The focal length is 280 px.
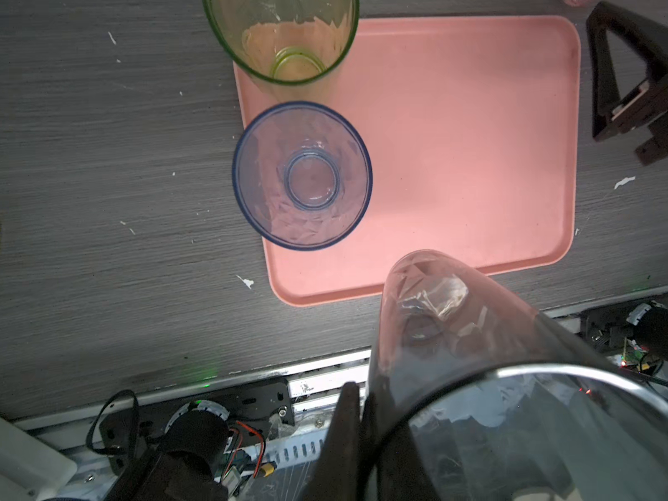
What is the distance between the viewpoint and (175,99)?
0.948 feet

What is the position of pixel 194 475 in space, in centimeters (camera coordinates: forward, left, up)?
(25.1, 11.3, -17.2)

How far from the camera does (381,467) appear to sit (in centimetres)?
6.5

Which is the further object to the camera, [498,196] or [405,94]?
[498,196]

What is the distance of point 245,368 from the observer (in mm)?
349

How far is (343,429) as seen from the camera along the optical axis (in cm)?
7.3

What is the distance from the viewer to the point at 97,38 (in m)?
0.276

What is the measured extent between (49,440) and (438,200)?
0.497m

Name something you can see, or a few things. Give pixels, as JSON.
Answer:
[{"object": "smoky grey glass", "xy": [454, 330]}, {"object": "blue glass", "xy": [302, 175]}]

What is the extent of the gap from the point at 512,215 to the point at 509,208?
1.0 cm

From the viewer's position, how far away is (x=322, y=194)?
0.186 metres

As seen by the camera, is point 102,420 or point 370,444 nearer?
point 370,444

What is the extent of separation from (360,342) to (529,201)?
10.67 inches

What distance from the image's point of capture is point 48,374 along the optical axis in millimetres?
336

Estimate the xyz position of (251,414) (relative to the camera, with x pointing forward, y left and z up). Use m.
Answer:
(0.355, 0.096, -0.183)

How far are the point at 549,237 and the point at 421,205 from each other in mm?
183

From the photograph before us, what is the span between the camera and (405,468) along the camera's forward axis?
0.061m
